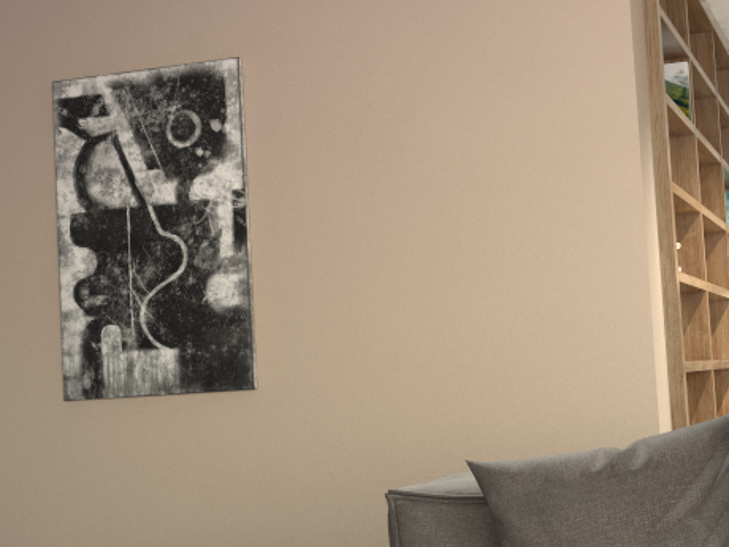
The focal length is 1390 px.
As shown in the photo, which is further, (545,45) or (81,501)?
(81,501)

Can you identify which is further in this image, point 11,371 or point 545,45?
point 11,371

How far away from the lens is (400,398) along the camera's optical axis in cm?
470

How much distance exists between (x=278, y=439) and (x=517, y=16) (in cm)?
166

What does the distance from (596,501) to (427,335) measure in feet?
9.09

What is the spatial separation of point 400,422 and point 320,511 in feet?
1.37

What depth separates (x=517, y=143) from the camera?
15.1 ft

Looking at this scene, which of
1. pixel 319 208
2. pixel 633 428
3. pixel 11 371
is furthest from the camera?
pixel 11 371

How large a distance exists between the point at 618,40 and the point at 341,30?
0.98 m

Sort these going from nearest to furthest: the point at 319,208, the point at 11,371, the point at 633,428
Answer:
the point at 633,428 → the point at 319,208 → the point at 11,371

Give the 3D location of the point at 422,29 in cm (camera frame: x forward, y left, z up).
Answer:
(474, -20, 83)

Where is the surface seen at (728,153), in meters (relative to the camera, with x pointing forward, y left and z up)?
(7.34, -1.95, 0.65)

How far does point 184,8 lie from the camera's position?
5.08 m

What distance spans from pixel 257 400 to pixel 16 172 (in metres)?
1.29

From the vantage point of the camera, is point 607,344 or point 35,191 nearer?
point 607,344

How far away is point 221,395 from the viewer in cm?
495

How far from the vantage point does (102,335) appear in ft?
16.7

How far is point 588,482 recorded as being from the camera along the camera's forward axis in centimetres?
193

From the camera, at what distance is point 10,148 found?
5319 mm

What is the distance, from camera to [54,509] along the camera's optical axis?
5166 mm

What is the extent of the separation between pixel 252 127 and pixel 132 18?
0.64m

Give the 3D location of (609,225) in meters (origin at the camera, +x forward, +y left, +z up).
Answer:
(4.47, -0.79, 0.15)

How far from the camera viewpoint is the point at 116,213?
511 cm
